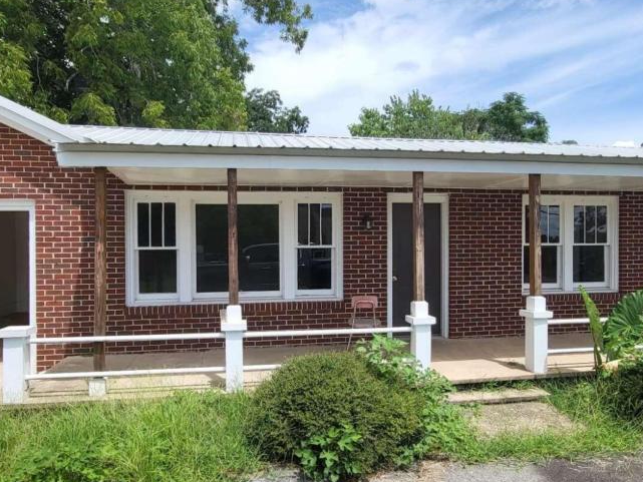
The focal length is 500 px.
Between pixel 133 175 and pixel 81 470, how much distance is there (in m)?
4.32

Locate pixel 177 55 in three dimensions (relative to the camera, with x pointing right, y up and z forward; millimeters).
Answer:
(-3874, 4920, 13610)

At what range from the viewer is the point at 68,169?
23.7 ft

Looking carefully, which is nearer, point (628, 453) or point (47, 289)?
point (628, 453)

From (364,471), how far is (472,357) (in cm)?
343

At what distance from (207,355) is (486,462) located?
4283 millimetres

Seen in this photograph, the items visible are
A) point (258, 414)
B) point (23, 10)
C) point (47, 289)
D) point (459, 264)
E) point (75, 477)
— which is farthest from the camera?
point (23, 10)

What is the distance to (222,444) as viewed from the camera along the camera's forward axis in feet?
13.9

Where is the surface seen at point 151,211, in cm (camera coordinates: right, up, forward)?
(-258, 42, 762)

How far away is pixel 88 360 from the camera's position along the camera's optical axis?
6.97 metres

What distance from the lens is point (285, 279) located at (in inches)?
312

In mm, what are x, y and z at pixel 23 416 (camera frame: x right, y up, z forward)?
(-2994, -1772, 4949)

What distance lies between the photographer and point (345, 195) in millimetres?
8078

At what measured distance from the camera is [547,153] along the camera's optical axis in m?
6.19

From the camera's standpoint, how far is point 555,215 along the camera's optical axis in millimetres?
8800

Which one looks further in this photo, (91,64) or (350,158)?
(91,64)

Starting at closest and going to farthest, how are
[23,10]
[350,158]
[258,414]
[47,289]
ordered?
[258,414], [350,158], [47,289], [23,10]

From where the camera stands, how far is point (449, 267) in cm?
830

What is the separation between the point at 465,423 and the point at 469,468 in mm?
643

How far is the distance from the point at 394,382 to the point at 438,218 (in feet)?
14.1

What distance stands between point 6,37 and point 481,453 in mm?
13756

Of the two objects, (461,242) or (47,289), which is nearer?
(47,289)

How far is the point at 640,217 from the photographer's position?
29.5 ft
